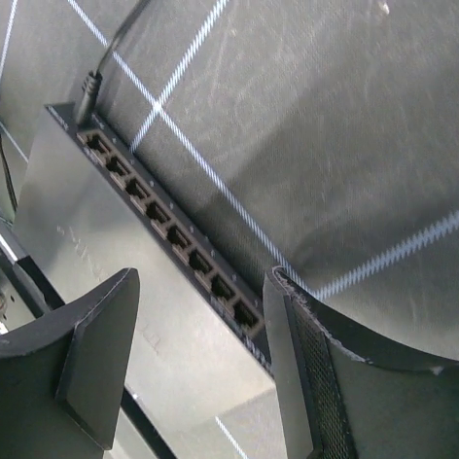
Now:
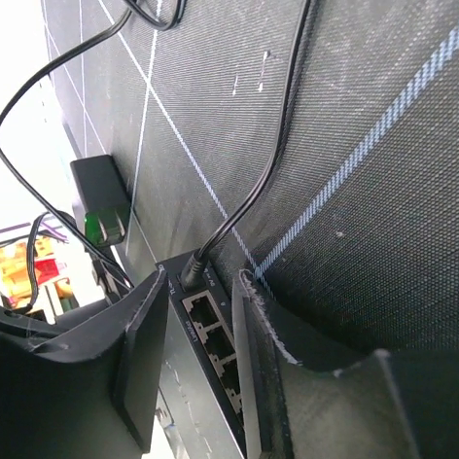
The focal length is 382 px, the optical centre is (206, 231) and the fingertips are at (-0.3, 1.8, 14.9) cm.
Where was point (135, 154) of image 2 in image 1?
[2, 37]
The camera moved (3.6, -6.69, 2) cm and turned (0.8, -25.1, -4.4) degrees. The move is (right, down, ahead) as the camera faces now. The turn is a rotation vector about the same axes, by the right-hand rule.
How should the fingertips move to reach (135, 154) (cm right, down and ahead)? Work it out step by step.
Same point in image 1: (2, 37)
Lens distortion: small
Corrected for the turn = (2, 37) rotated by (-0.8, 25.1, 4.4) degrees = (199, 57)
Disparity in y = 57 - 154 = -97 px
Pixels from centre = 57 - 231 = -174 px
Depth = (focal length * move down - pixels from centre * move ahead) / disparity = (382 * (-6.69) - (-174) * 2) / (-97) = (-2555.58 - (-348)) / (-97) = -2207.58 / (-97) = 22.8 cm
Right of the camera = (x - centre x) * depth / focal length = (135 - 206) * 22.8 / 382 = -4.2 cm
Down from the camera = (y - centre y) * depth / focal length = (154 - 231) * 22.8 / 382 = -4.6 cm
Offset = (right, down, depth) - fingertips = (-4.2, -4.6, 22.8) - (-0.3, 1.8, 14.9) = (-3.9, -6.4, 7.9) cm
Between the fingers? no
